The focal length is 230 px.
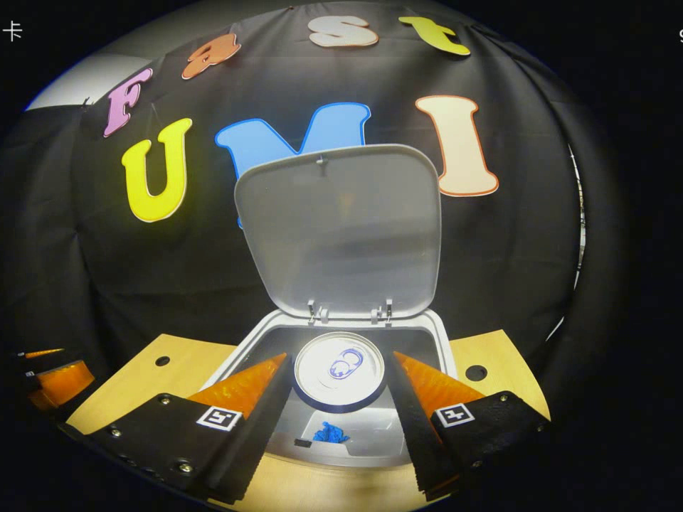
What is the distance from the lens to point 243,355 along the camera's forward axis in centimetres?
18.5

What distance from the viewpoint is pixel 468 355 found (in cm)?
45.5

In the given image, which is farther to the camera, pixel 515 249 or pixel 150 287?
pixel 150 287

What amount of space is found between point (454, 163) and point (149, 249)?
2.723 feet

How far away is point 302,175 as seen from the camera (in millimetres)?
185

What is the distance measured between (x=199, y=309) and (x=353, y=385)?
0.602 m

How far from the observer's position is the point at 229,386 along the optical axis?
9.2 centimetres

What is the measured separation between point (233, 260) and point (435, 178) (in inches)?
18.87

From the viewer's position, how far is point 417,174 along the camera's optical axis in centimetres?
17.3

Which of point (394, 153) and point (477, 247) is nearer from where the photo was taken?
point (394, 153)

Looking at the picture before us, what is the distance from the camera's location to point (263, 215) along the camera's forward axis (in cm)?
21.0

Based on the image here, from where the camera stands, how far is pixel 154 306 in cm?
54.8

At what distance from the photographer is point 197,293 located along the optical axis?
20.88 inches

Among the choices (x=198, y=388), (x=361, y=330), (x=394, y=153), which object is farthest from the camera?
(x=198, y=388)

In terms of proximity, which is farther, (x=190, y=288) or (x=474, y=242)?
(x=190, y=288)

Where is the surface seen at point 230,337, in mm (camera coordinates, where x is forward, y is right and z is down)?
(577, -330, 271)

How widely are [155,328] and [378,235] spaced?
87.0 cm

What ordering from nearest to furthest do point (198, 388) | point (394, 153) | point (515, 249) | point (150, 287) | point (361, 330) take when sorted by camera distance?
point (394, 153) → point (361, 330) → point (198, 388) → point (515, 249) → point (150, 287)

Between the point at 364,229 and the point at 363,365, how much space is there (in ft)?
0.428

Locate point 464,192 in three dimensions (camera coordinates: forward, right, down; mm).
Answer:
(432, 271, -160)

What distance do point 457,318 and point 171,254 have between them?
794 millimetres

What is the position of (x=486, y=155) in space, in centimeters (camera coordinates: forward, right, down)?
(39.7, 33.4, -26.5)

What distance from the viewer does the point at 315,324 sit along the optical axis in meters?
0.249
